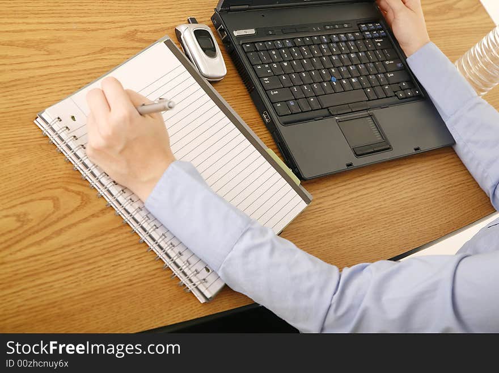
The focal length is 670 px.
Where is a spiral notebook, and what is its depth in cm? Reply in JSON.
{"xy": [191, 143], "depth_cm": 95.4}
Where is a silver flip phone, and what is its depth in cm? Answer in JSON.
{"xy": [201, 49], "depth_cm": 102.4}
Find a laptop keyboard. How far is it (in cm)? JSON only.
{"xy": [330, 70], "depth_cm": 110.3}
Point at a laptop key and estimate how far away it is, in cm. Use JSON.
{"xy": [342, 98], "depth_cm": 109.1}
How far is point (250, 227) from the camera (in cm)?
90.3
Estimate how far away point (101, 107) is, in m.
0.858
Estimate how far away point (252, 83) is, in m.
1.037
